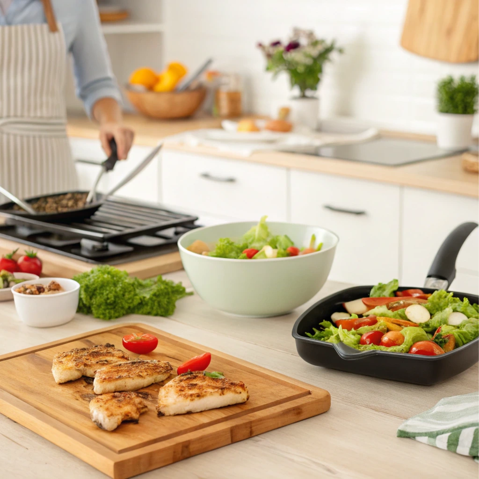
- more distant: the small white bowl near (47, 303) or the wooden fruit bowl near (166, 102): wooden fruit bowl
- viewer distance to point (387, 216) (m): 2.73
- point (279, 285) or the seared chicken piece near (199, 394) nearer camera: seared chicken piece near (199, 394)
